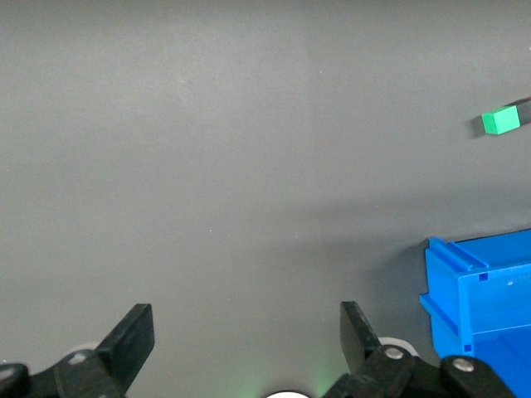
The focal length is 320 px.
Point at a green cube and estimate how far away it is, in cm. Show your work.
Pixel: (500, 120)
Edges: (497, 108), (505, 132)
Apparent span = sqrt((505 - 497)**2 + (132 - 108)**2) = 25 px
Real span ~ 4.1 cm
Distance = focal length * real span / apparent span = 320 * 4.1 / 25 = 52.5 cm
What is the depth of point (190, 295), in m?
0.632
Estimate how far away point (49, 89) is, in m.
0.543
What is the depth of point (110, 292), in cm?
63.2
